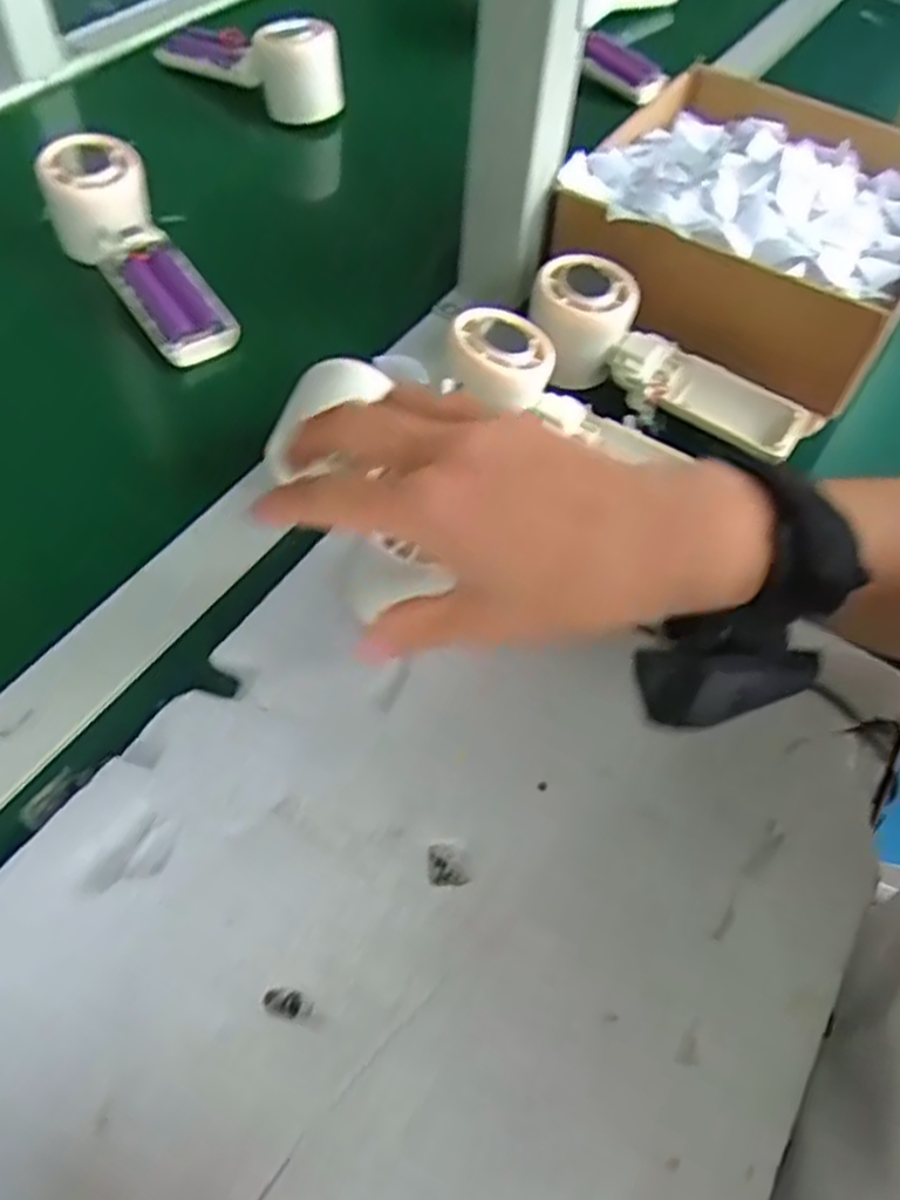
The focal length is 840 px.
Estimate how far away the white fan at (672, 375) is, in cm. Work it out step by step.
Opposite edges: (538, 271), (786, 459)
Actual size ≈ 17.5 cm
Size in pixels = sqrt((786 - 538)^2 + (459 - 271)^2) = 311 px
Depth = focal length * actual size / size in pixels = 840 * 17.5 / 311 = 47.3 cm
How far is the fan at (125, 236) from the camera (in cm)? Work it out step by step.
Opposite edges: (63, 136), (197, 366)
Actual size ≈ 16.1 cm
Size in pixels = sqrt((197 - 63)^2 + (366 - 136)^2) = 266 px
Depth = focal length * actual size / size in pixels = 840 * 16.1 / 266 = 50.8 cm
